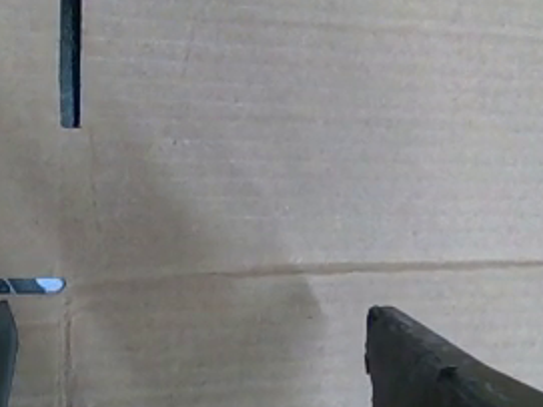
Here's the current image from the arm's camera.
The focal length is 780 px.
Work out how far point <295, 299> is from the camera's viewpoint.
17.3 cm

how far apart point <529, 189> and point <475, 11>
4.5 cm

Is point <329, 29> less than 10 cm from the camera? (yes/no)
no

